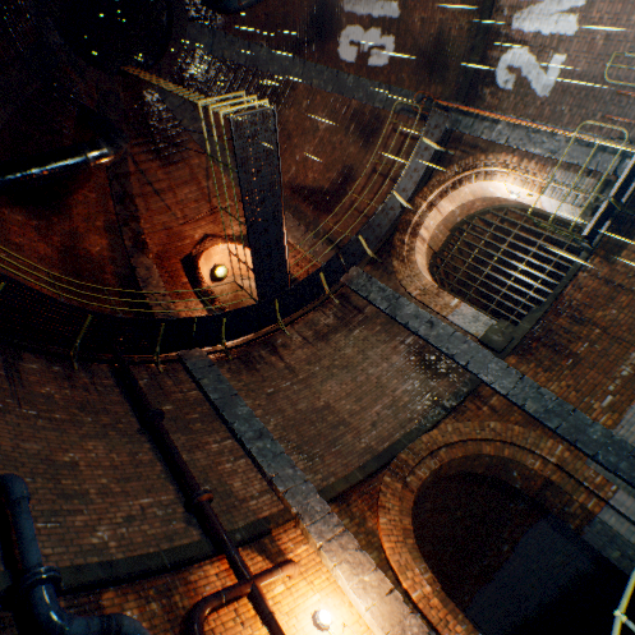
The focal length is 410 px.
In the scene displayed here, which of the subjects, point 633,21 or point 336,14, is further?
point 336,14

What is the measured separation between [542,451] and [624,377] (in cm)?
238

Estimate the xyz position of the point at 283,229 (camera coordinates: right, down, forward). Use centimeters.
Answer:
(-87, -219, 1032)

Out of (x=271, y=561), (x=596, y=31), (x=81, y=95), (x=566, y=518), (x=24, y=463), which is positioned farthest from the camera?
(x=81, y=95)

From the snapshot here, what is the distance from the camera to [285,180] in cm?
1463

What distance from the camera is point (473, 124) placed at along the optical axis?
11.5m

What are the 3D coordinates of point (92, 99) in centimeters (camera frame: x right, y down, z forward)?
(-682, -659, 1252)

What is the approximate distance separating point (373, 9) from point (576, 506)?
14071 mm

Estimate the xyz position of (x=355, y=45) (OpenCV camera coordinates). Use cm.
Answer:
(119, -854, 1323)

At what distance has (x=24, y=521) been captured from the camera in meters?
4.15

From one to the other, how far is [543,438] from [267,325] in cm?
733

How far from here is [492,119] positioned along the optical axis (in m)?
11.2

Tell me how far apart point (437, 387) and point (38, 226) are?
10957 mm

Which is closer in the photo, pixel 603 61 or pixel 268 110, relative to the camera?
pixel 268 110

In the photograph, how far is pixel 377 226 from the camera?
1258cm

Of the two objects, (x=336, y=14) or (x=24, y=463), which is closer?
(x=24, y=463)

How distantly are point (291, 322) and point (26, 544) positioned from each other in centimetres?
865

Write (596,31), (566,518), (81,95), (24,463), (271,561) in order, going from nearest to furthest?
(24,463)
(271,561)
(566,518)
(596,31)
(81,95)

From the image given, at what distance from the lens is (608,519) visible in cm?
756

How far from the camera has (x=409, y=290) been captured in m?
11.7

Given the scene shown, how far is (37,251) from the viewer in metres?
10.2

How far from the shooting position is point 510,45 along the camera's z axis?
10.7 meters

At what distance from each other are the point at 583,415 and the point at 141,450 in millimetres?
8743
